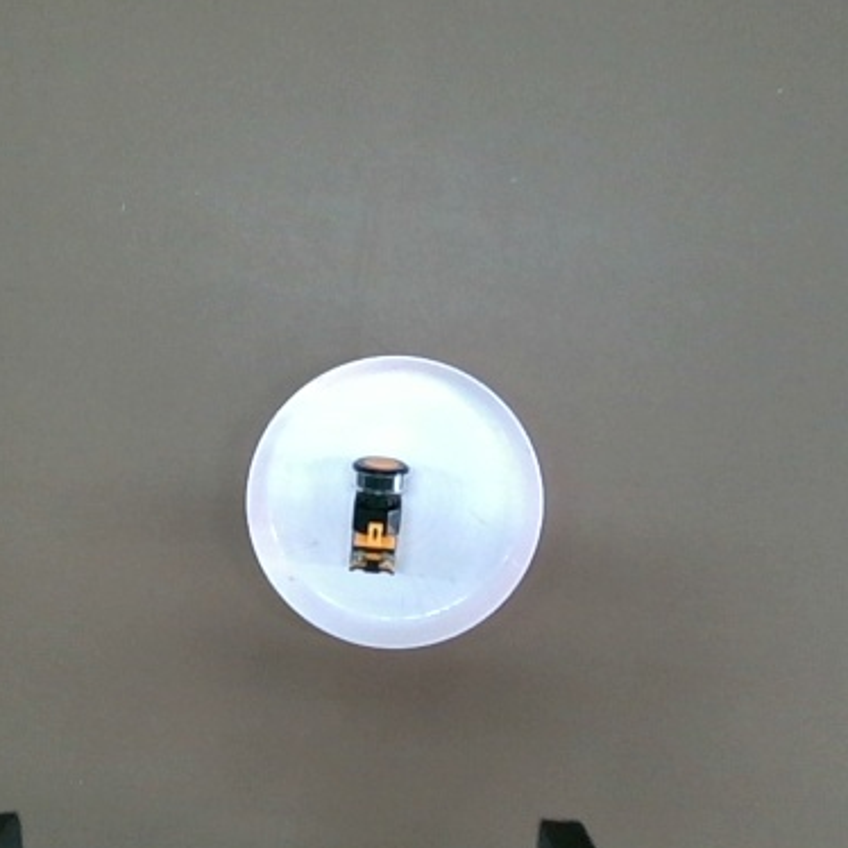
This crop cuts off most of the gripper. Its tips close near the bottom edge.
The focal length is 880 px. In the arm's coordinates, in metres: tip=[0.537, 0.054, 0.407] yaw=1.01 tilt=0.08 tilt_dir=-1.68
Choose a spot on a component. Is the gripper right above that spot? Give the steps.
Component: pixel (377, 475)
Where the gripper would land: (369, 526)
Error right in the picture ~ 0.006 m
Error up in the picture ~ 0.032 m
Picture right, in the arm's axes = (cos(yaw), sin(yaw)) = (cos(1.01), sin(1.01)) = (0.532, 0.847)
Picture up, in the arm's axes = (-sin(yaw), cos(yaw)) = (-0.847, 0.532)
Move = error right * picture right + error up * picture up = 0.006 * (0.532, 0.847) + 0.032 * (-0.847, 0.532) = (-0.024, 0.022) m
New position = tip + move = (0.537, 0.054) + (-0.024, 0.022) = (0.513, 0.076) m
Distance to move = sqrt((-0.024)**2 + 0.022**2) = 0.033 m
Lined up (within 0.02 m)? 0.033 >= 0.02, so no
